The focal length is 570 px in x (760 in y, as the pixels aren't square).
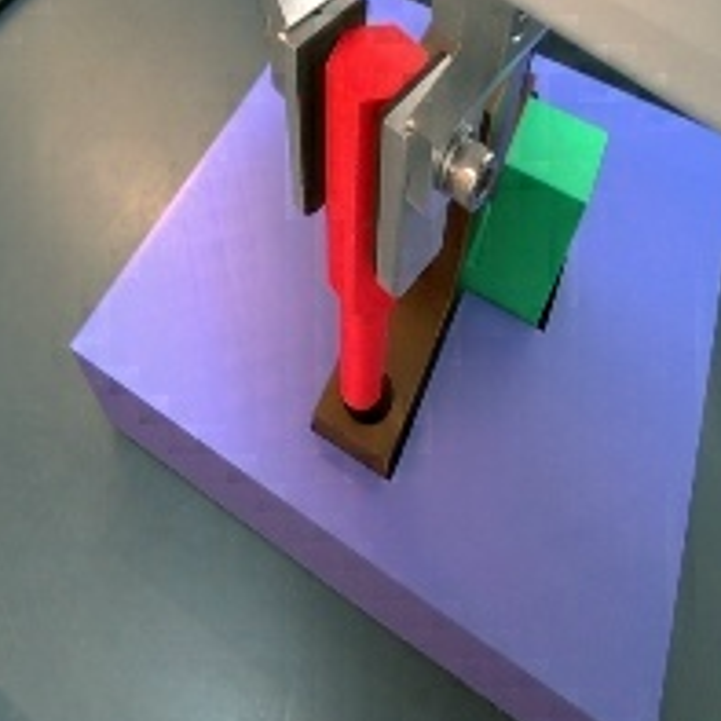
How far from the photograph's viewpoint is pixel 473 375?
0.227 metres

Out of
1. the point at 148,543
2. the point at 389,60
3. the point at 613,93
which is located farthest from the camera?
the point at 613,93

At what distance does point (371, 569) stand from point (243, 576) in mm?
72

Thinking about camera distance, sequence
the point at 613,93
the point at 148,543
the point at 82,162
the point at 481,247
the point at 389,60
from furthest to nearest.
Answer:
the point at 82,162 → the point at 613,93 → the point at 148,543 → the point at 481,247 → the point at 389,60

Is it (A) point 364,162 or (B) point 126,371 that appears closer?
(A) point 364,162

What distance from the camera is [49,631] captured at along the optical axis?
0.230 m

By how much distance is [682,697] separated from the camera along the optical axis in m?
0.236

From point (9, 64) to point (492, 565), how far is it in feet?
1.256

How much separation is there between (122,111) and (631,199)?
0.971ft

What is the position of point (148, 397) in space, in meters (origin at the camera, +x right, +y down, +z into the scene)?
(-0.081, 0.011, 0.215)

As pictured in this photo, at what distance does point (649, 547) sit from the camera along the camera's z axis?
8.01 inches

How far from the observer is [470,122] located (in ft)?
0.376

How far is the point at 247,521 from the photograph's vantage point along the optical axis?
0.246 meters

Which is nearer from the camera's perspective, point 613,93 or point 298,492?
point 298,492

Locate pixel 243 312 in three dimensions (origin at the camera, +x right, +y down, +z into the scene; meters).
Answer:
(-0.048, -0.015, 0.233)

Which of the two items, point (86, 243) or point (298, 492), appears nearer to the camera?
point (298, 492)

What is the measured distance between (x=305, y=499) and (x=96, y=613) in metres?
0.104

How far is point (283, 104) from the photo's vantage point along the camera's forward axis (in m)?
0.283

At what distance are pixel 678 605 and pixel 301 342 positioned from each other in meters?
0.181

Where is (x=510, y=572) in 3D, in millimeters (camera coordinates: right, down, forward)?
(51, 54, 197)

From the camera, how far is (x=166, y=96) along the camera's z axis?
0.358 meters

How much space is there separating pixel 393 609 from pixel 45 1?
39.8 centimetres

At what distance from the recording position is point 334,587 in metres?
0.239
